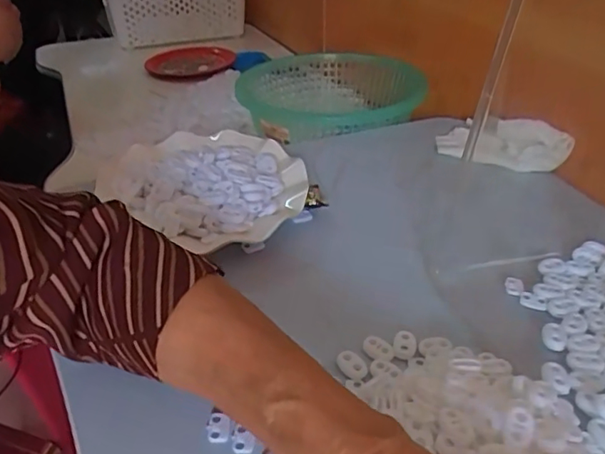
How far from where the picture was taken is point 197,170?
19.62 inches

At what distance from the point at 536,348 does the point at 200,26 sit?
1172 millimetres

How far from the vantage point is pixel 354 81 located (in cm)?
82.3

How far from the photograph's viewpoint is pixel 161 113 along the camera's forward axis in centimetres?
89.7

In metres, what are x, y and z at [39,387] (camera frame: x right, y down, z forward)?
(-0.383, 0.235, 0.795)

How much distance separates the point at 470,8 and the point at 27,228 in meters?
0.567

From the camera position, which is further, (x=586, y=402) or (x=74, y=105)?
(x=74, y=105)

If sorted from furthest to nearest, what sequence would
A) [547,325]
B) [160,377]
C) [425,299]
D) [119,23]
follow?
1. [119,23]
2. [425,299]
3. [547,325]
4. [160,377]

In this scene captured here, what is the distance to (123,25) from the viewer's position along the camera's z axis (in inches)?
48.58

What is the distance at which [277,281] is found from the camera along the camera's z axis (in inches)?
17.70

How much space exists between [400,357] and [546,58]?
0.419 metres

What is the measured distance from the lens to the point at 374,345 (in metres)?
0.358

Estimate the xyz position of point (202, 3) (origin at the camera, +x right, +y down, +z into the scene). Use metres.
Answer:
(-0.237, -0.528, 1.291)

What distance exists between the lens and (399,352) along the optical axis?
35.6cm

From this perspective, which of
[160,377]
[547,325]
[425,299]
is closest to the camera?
[160,377]

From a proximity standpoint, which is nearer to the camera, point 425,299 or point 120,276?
point 120,276

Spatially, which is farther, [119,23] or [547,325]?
[119,23]

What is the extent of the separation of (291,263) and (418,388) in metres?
0.175

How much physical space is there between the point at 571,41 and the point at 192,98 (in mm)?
605

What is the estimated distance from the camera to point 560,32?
0.537 meters

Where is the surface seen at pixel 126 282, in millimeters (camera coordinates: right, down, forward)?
(-95, 30, 295)

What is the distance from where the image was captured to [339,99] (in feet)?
2.810

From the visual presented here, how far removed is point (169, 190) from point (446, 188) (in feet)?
0.905
